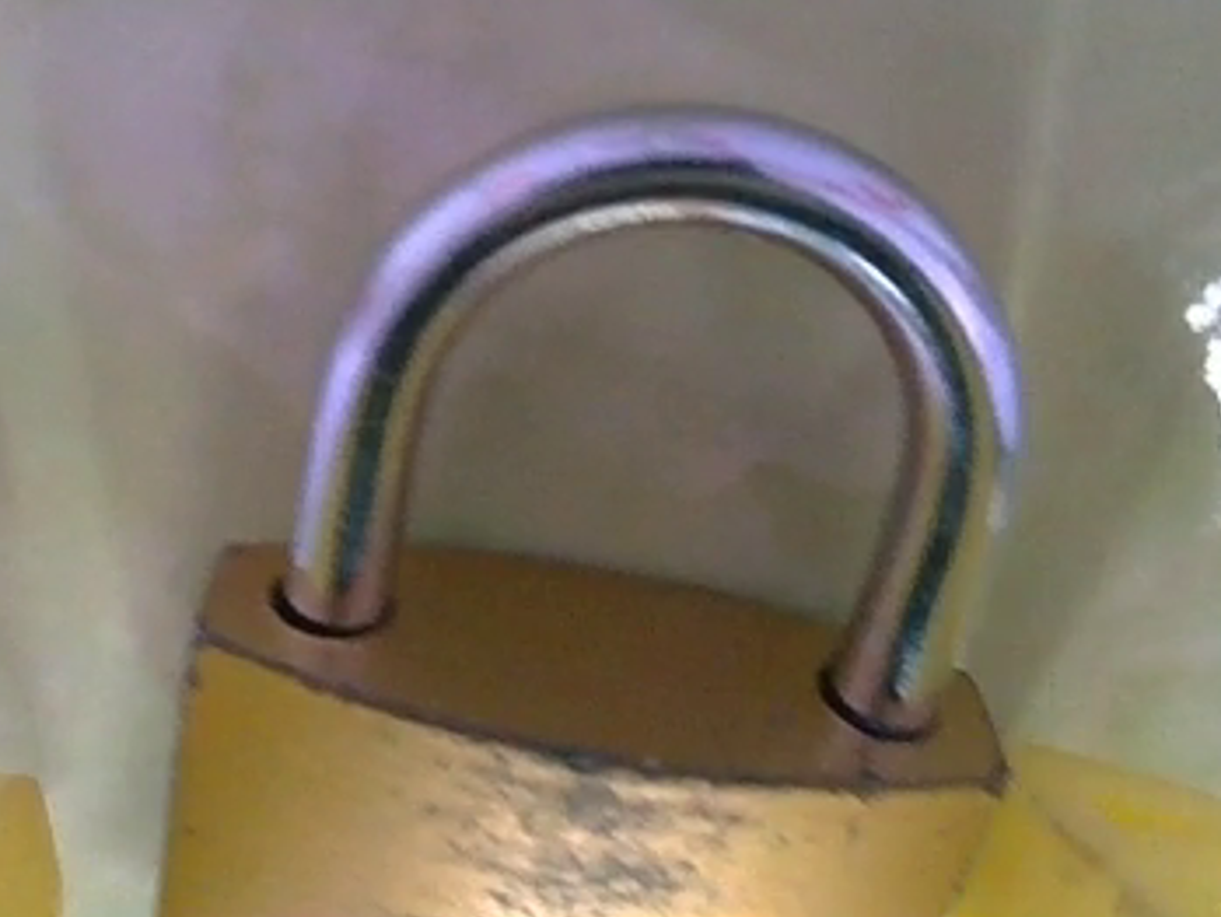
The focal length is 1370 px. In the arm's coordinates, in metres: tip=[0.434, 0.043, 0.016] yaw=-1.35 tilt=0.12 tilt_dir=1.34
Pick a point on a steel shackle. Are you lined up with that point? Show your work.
Steel shackle: at (655, 327)
Spot straight below the gripper: (497, 827)
Offset right in the picture ≈ 0.010 m
Offset up in the picture ≈ 0.036 m
Picture right, in the arm's axes = (cos(yaw), sin(yaw)) = (cos(-1.35), sin(-1.35)) = (0.219, -0.976)
Picture up, in the arm's axes = (-sin(yaw), cos(yaw)) = (0.976, 0.219)
Move = offset right * picture right + offset up * picture up = 0.010 * (0.219, -0.976) + 0.036 * (0.976, 0.219) = (0.037, -0.002) m
Goal = tip + move = (0.434, 0.043) + (0.037, -0.002) = (0.471, 0.041) m
Distance to move = sqrt(0.037^2 + (-0.002)^2) = 0.037 m
Lined up (within 0.02 m)? 0.037 >= 0.02, so no
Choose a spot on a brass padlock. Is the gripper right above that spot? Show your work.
Brass padlock: at (568, 869)
Spot straight below the gripper: (497, 827)
Offset right in the picture ≈ 0.006 m
Offset up in the picture ≈ 0.011 m, after correcting for the viewing angle (in raw pixels, the point is below the landing spot)
Picture right, in the arm's axes = (cos(yaw), sin(yaw)) = (cos(-1.35), sin(-1.35)) = (0.219, -0.976)
Picture up, in the arm's axes = (-sin(yaw), cos(yaw)) = (0.976, 0.219)
Move = offset right * picture right + offset up * picture up = 0.006 * (0.219, -0.976) + 0.011 * (0.976, 0.219) = (0.012, -0.003) m
Goal = tip + move = (0.434, 0.043) + (0.012, -0.003) = (0.446, 0.040) m
Distance to move = sqrt(0.012^2 + (-0.003)^2) = 0.012 m
Lined up (within 0.02 m)? 0.012 < 0.02, so yes
